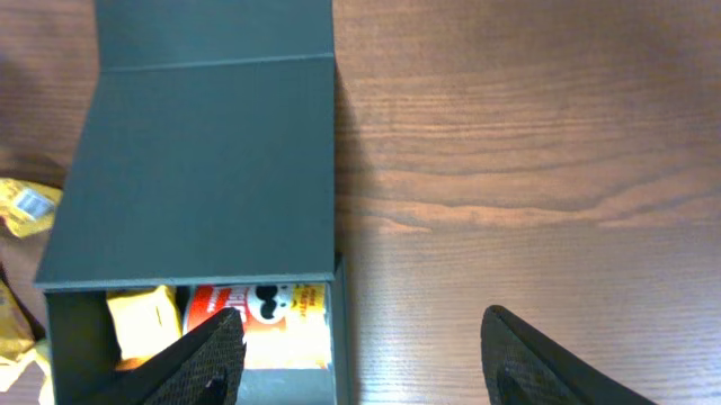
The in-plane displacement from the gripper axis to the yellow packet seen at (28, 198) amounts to 26.2 cm left and 4.6 cm down.
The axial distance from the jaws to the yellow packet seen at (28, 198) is 18.8 cm.
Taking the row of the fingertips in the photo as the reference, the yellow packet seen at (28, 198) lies above it.
